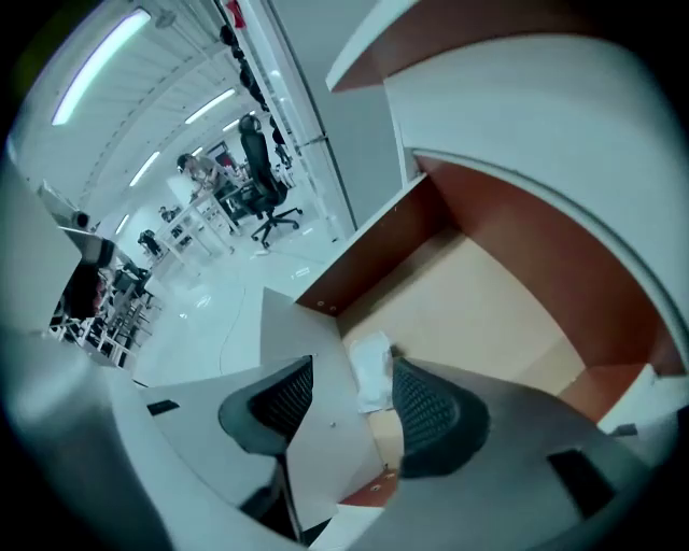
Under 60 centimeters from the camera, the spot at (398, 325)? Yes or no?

yes

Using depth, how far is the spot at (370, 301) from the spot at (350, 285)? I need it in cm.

5.8 centimeters

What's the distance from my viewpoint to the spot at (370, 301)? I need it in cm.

33.4 centimeters

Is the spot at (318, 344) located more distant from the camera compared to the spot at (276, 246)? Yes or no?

no

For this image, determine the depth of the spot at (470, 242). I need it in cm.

24.1 centimeters

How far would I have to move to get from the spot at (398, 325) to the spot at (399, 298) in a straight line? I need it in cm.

5.1 centimeters

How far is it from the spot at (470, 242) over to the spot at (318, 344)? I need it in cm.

32.7 centimeters

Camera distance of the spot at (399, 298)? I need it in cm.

29.9 centimeters

